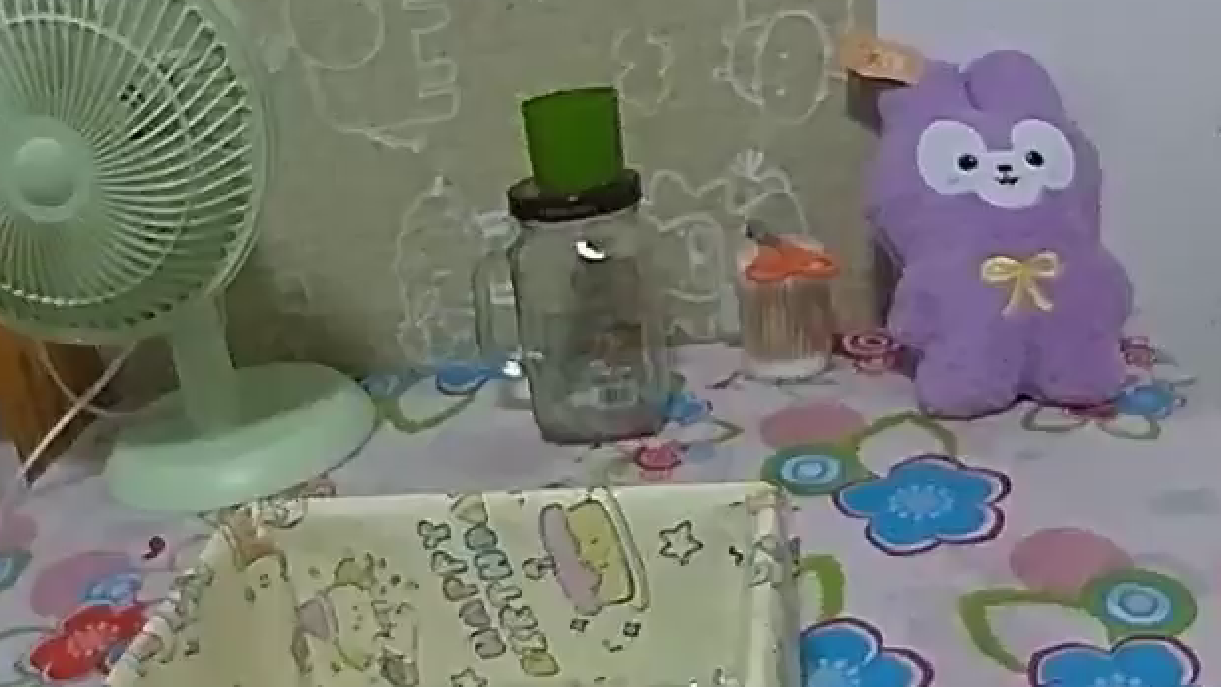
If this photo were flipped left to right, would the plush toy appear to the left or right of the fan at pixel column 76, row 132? left
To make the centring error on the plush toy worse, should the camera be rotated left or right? left
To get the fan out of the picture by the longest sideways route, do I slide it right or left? right
